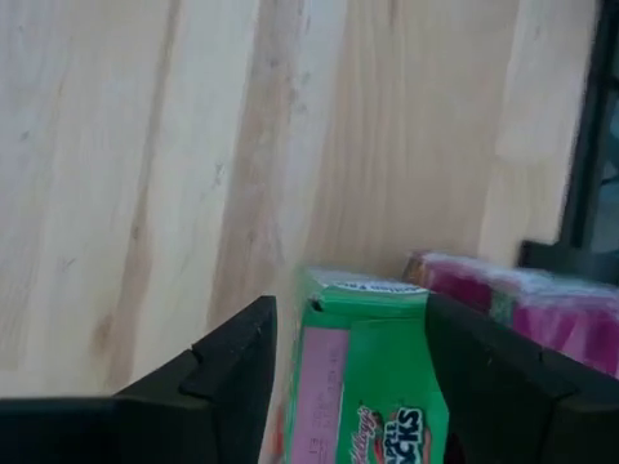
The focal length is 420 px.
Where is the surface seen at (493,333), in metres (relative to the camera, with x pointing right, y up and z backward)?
(0.036, -0.020, -0.081)

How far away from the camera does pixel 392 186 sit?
0.755 ft

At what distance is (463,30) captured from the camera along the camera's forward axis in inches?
9.02

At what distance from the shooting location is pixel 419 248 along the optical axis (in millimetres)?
232

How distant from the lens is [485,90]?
0.23 m

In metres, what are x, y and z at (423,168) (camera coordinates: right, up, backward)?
(0.063, 0.035, -0.231)

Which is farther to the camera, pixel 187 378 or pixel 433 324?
pixel 433 324

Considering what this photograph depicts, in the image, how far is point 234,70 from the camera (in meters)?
0.22

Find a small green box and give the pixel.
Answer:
[365,374]

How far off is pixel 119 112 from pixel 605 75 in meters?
0.27

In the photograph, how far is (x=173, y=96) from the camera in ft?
0.73

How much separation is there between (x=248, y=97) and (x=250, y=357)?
178mm

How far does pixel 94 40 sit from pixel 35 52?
0.104 ft

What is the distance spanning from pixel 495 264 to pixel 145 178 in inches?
7.85

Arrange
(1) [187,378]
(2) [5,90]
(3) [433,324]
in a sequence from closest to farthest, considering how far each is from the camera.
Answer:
(1) [187,378], (3) [433,324], (2) [5,90]

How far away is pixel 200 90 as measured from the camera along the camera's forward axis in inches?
8.81

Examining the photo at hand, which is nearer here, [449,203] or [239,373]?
[239,373]

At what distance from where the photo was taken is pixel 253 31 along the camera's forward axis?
8.82 inches
